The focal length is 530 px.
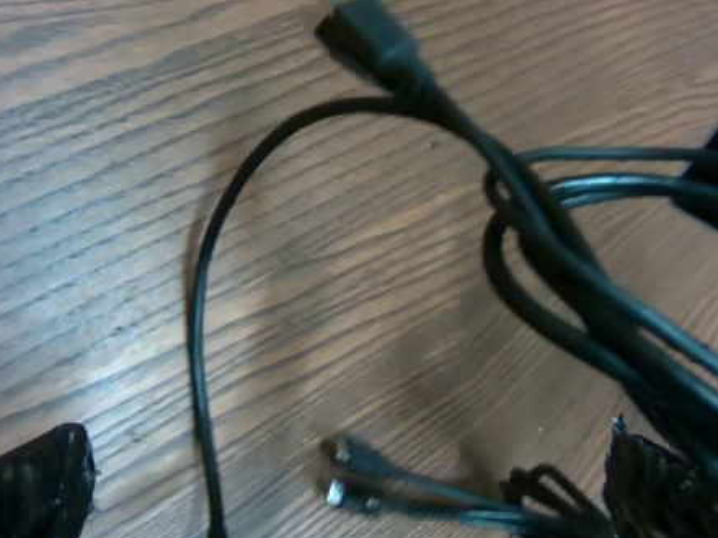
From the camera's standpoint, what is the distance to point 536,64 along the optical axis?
0.356 m

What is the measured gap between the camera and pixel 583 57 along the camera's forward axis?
39.1 cm

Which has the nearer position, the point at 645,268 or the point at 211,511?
the point at 211,511

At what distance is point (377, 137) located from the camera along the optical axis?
0.269 m

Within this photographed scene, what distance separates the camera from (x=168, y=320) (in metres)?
0.199

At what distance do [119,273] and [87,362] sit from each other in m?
0.033

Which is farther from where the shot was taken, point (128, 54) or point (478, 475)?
point (478, 475)

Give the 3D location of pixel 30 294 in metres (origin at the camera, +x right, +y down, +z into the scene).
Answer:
(-0.110, 0.008, 0.176)

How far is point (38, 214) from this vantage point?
0.595 feet

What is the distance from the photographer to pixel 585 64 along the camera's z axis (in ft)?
1.277

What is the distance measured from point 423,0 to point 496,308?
0.183 m

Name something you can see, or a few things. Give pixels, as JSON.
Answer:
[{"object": "plug", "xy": [364, 38]}]

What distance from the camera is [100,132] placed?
7.76 inches

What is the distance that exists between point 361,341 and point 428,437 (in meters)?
0.058

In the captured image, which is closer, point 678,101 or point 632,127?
point 632,127

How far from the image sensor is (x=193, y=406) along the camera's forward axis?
198 mm

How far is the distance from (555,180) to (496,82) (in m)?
0.071

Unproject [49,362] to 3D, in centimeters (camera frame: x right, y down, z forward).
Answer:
(-10.3, 3.1, 17.6)
